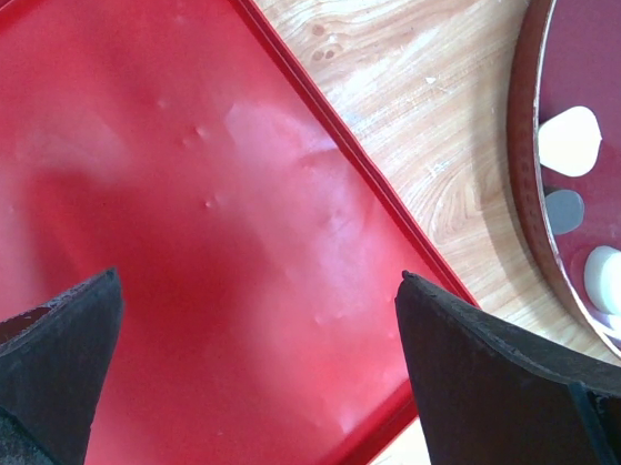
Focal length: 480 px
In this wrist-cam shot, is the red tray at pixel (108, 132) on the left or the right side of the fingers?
left
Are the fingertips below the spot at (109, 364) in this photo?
no
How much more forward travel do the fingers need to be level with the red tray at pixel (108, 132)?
6.8cm
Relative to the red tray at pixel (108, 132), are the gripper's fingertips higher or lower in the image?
lower
